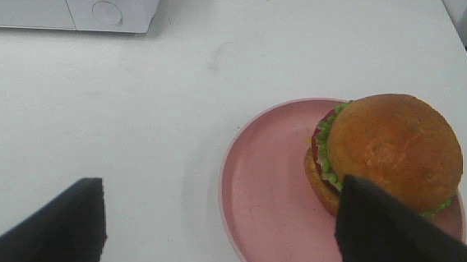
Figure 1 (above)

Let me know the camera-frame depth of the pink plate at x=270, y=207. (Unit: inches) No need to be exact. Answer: 15 in.
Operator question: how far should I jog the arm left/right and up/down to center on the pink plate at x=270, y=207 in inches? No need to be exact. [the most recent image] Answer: Right: 2 in and down: 6 in.
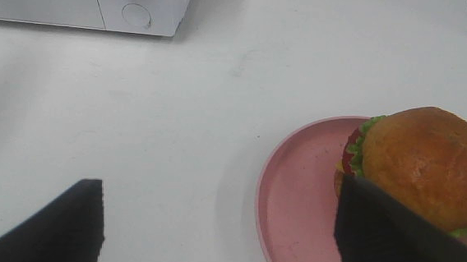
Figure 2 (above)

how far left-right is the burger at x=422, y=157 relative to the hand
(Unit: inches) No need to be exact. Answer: Right: 6 in.
